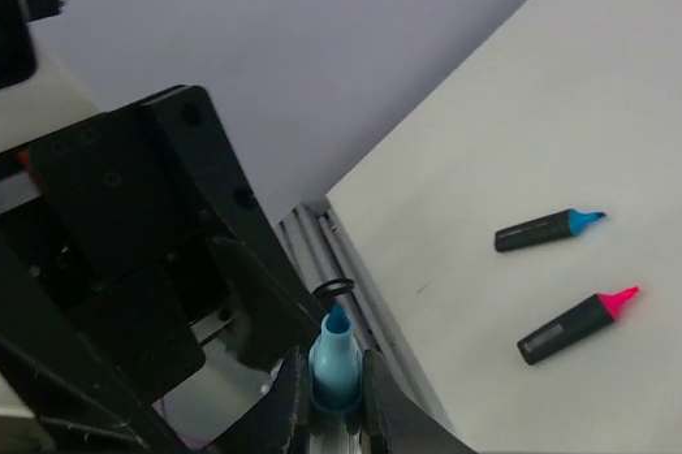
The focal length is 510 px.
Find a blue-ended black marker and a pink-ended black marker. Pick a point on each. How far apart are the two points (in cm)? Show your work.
Blue-ended black marker: pixel (568, 223), depth ≈ 43.7 cm
Pink-ended black marker: pixel (596, 312), depth ≈ 38.2 cm
Difference across the image ≈ 7.5 cm
Depth difference = 43.7 - 38.2 = 5.5 cm
Straight-line distance = √(difference across the image² + depth difference²) = √(7.5² + 5.5²) = 9.3 cm
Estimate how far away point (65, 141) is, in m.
0.159
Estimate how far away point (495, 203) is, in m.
0.525
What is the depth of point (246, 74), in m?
0.659
